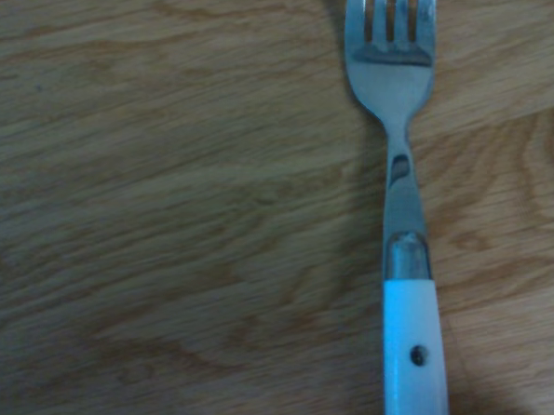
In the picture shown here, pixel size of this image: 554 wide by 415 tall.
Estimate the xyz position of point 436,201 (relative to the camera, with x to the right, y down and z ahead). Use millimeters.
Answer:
(49, -2, 170)

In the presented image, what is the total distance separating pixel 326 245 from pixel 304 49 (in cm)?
6.6

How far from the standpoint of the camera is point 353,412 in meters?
0.16

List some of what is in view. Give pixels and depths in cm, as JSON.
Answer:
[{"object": "fork", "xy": [401, 158], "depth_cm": 16.6}]

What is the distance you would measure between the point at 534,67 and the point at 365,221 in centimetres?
7.6

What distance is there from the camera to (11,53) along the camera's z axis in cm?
18.5

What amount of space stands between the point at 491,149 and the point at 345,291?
0.06 meters

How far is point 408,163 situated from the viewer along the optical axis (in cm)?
16.5

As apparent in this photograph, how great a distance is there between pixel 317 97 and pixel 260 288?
0.211ft

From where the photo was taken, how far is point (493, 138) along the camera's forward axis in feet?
0.57

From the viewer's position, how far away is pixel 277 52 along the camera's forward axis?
7.24 inches

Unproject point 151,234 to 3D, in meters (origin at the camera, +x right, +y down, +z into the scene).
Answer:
(-0.038, 0.008, 0.169)

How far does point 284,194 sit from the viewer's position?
17.2 cm

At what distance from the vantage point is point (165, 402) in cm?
15.7

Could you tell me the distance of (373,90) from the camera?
174mm
